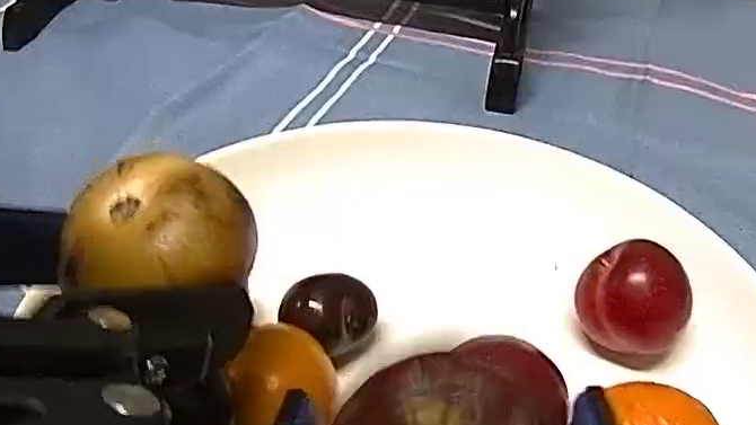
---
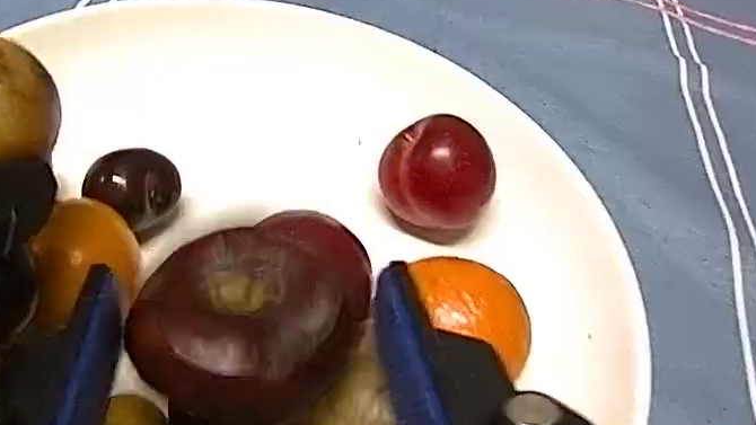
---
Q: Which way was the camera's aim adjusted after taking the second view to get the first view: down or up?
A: Up.
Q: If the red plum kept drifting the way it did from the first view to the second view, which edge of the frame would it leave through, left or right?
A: Left.
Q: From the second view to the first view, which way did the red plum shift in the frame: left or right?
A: Right.
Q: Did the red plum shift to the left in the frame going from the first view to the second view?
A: Yes.
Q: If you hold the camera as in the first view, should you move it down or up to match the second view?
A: Down.
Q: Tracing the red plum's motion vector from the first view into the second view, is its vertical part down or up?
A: Up.
